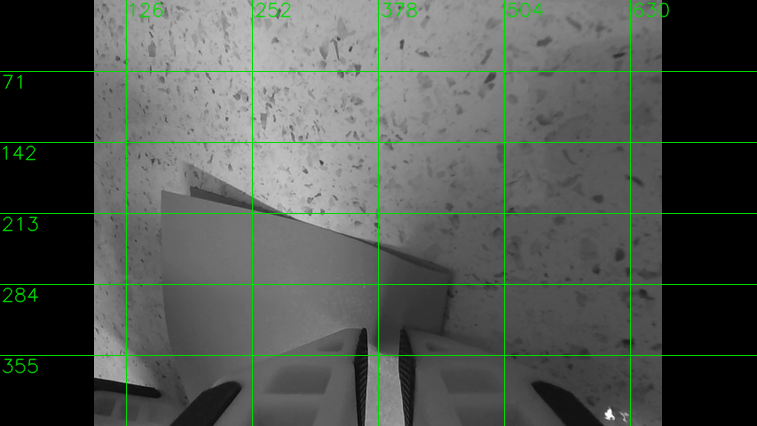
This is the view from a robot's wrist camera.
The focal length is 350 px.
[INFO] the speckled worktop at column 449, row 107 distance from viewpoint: 72 millimetres
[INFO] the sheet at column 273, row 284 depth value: 113 millimetres
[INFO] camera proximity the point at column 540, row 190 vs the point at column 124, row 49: The point at column 540, row 190
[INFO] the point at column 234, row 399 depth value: 59 millimetres
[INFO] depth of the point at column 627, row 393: 69 millimetres
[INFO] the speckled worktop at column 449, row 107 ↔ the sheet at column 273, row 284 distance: 78 millimetres
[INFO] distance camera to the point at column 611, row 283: 66 millimetres
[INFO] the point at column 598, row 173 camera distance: 62 millimetres
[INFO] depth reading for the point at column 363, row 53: 79 millimetres
